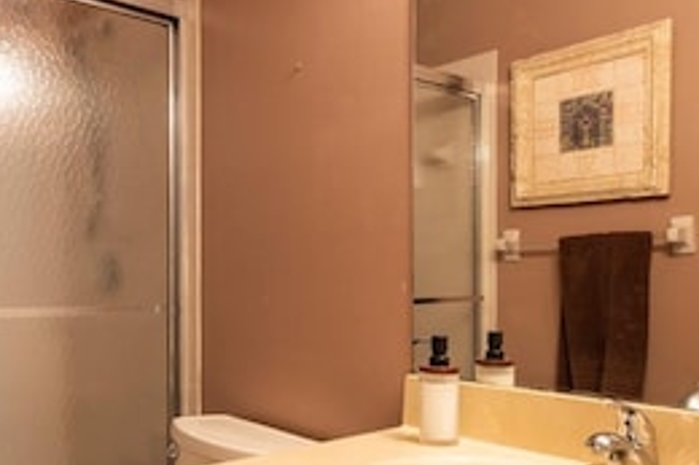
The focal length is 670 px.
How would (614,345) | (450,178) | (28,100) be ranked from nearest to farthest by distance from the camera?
(614,345), (450,178), (28,100)

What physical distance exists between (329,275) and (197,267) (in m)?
0.54

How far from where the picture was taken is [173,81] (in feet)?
6.61

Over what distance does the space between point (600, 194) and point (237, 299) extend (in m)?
0.94

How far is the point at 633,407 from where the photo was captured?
108 centimetres

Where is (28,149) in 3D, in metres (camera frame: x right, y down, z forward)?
(-0.86, -0.22, 1.69)

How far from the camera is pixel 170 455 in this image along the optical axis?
1890 millimetres

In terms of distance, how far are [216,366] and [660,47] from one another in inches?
49.2

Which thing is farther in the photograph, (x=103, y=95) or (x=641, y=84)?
(x=103, y=95)

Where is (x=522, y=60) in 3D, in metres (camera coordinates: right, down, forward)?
(0.29, -0.29, 1.32)

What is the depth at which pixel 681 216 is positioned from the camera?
1.13m

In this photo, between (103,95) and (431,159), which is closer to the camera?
(431,159)

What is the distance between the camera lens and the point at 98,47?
6.19 feet

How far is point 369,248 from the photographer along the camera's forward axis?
1481mm

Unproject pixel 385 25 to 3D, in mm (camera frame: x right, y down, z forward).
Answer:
(54, -415, 1500)

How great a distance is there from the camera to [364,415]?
145 centimetres

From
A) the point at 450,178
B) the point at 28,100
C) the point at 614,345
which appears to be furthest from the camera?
the point at 28,100

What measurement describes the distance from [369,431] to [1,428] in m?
0.96

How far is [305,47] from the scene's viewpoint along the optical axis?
1650 mm

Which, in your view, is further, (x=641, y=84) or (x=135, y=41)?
(x=135, y=41)

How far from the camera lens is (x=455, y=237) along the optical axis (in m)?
1.37

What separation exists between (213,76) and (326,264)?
27.3 inches

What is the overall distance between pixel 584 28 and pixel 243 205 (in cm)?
89
